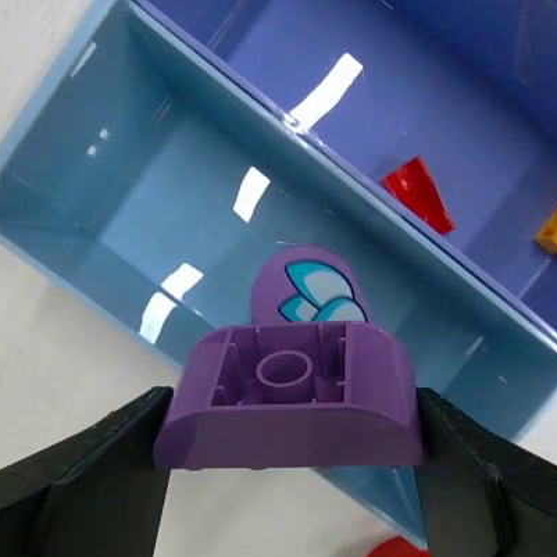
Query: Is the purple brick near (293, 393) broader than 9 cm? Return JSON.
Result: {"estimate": false}
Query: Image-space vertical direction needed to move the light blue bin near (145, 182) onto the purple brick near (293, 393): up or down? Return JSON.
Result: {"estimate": "down"}
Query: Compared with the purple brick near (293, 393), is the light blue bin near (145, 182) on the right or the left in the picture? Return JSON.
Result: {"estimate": "left"}
